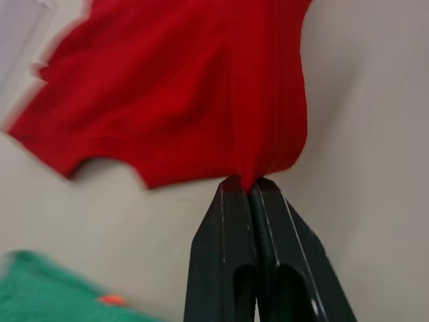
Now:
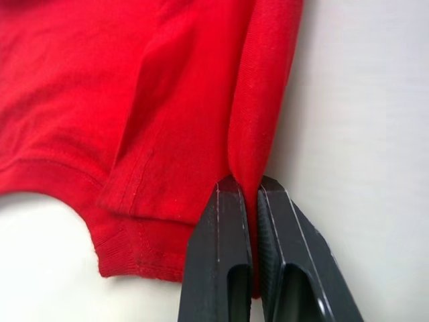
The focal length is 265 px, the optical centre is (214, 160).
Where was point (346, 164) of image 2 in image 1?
out of view
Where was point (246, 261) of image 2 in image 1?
on the gripper
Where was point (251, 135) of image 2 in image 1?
moved
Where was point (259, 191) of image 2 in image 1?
on the gripper
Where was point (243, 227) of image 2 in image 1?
on the gripper
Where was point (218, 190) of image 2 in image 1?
on the gripper
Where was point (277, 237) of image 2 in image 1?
on the gripper
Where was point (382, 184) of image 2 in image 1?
out of view
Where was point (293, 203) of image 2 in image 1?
on the gripper
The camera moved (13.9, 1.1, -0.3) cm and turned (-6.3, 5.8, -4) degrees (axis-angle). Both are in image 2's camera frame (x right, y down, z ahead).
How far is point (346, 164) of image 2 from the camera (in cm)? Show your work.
Match in image 1: out of view, so can't triangulate
Estimated depth: about 9.3 cm
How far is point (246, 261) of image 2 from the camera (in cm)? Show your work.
Match in image 1: it moves with the camera, so can't triangulate
Estimated depth: about 5.9 cm
